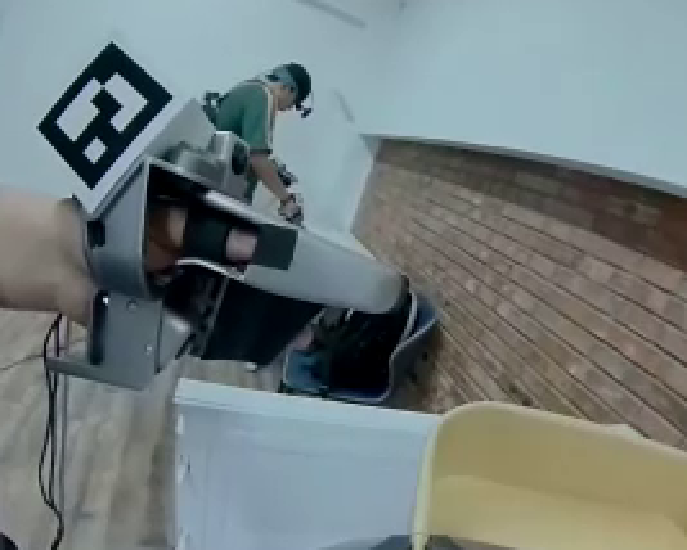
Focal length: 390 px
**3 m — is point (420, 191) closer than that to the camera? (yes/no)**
Yes.

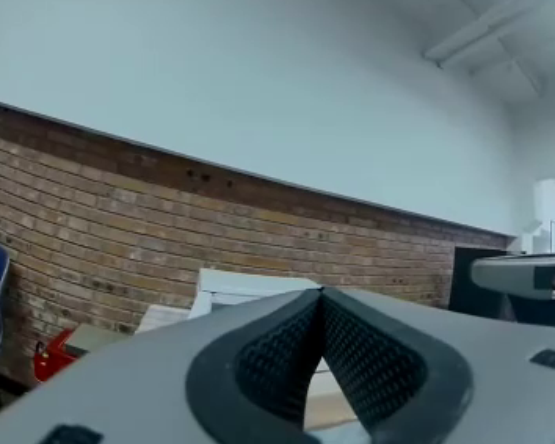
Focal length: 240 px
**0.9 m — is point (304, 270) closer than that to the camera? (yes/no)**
No.

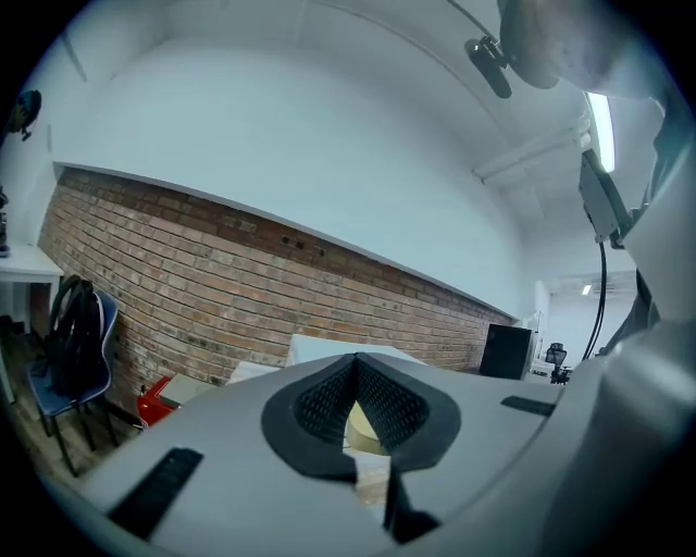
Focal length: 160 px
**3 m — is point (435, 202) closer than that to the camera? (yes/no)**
Yes.

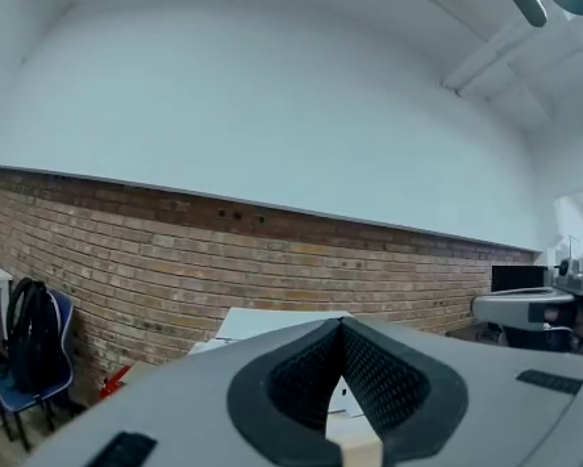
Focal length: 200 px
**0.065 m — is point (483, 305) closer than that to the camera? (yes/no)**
No.

